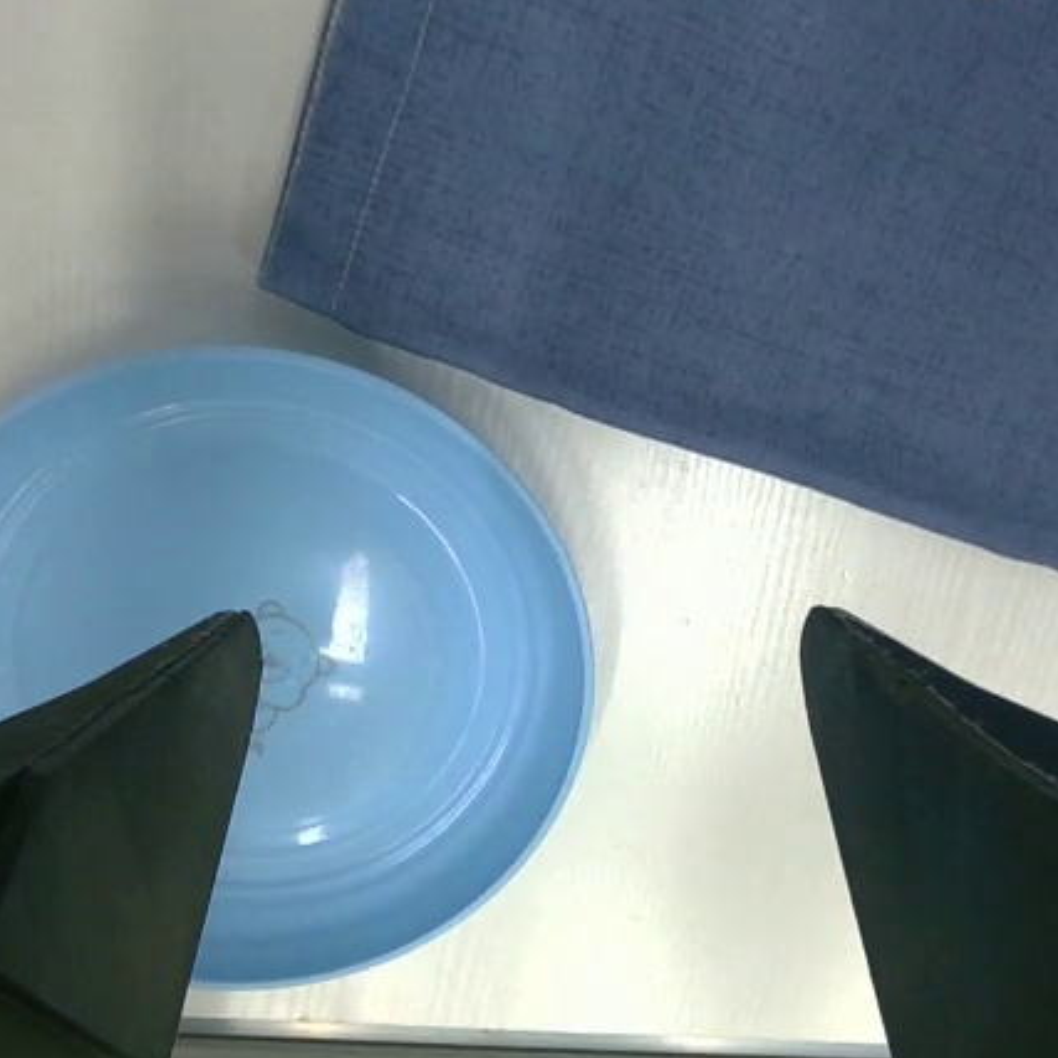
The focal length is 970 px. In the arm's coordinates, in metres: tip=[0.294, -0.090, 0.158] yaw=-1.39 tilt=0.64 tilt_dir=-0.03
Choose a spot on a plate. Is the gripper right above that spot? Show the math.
Plate: at (90, 533)
Where the gripper would land: (462, 471)
Gap right in the picture ≈ -0.105 m
Gap up in the picture ≈ -0.018 m
Picture right, in the arm's axes = (cos(yaw), sin(yaw)) = (cos(-1.39), sin(-1.39)) = (0.180, -0.984)
Picture up, in the arm's axes = (-sin(yaw), cos(yaw)) = (0.984, 0.180)
Move = gap right × picture right + gap up × picture up = -0.105 × (0.180, -0.984) + (-0.018) × (0.984, 0.180) = (-0.037, 0.100) m
Goal = tip + move = (0.294, -0.090) + (-0.037, 0.100) = (0.257, 0.010) m
Length of the move = √((-0.037)² + 0.100²) = 0.107 m
Lined up (within 0.02 m)? 0.107 ≥ 0.02, so no
